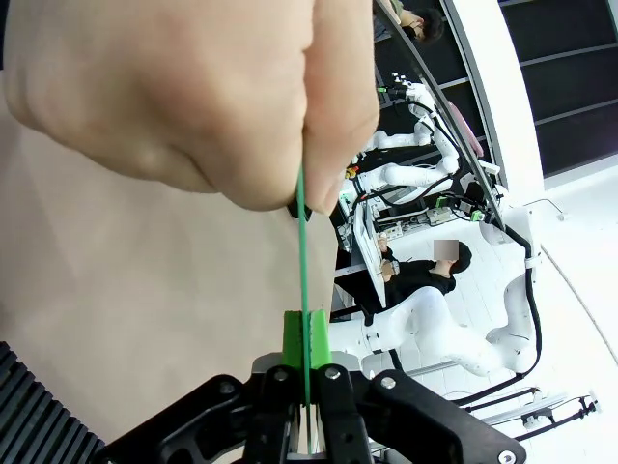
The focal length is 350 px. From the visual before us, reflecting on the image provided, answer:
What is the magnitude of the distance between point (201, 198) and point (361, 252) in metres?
1.70

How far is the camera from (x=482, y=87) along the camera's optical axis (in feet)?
12.68

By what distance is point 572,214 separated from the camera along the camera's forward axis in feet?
12.40

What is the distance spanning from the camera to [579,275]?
3.05m

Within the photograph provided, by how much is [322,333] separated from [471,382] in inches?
126.85

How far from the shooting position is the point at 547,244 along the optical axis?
11.934 feet

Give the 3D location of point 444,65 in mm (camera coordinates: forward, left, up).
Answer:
(3991, -1800, 2264)

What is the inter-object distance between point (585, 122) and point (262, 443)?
5939 millimetres

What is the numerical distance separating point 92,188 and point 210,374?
0.21m

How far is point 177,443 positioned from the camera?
0.253ft

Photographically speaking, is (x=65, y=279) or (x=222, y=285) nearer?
(x=65, y=279)

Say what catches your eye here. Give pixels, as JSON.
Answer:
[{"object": "PCB", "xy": [304, 280]}]

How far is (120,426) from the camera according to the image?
0.21 metres

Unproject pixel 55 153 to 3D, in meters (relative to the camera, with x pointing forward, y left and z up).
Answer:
(0.223, 0.202, 0.067)

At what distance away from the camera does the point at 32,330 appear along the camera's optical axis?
6.71 inches

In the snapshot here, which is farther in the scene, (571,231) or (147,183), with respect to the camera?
(571,231)

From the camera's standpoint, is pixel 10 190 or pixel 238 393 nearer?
pixel 238 393

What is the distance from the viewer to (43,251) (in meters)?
0.20
